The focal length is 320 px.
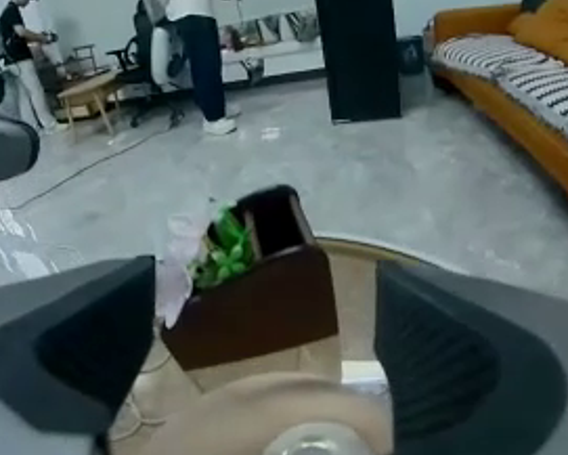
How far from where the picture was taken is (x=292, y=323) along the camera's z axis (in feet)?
0.986

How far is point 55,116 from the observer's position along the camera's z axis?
10.017 feet

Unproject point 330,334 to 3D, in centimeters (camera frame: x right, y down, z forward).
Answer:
(4.5, 10.6, 32.7)

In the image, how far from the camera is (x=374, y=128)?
1693 mm

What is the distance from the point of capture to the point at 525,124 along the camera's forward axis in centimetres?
88.8

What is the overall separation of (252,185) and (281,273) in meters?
1.240

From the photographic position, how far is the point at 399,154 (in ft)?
4.739

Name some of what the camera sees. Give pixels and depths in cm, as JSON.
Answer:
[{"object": "person", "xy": [189, 11], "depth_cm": 151.9}]

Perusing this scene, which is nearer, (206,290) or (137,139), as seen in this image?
(206,290)

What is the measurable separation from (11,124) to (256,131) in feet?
6.399

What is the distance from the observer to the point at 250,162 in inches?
64.78

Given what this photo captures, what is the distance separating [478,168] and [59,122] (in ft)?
13.052

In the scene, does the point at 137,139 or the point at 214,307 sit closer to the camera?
the point at 214,307

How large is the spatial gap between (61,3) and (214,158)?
317.7 cm

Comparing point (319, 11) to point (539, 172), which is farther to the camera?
point (319, 11)

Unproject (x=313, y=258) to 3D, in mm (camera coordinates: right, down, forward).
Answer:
(23, 25, 258)

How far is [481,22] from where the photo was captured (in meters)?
1.444

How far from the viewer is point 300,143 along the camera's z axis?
1.712m
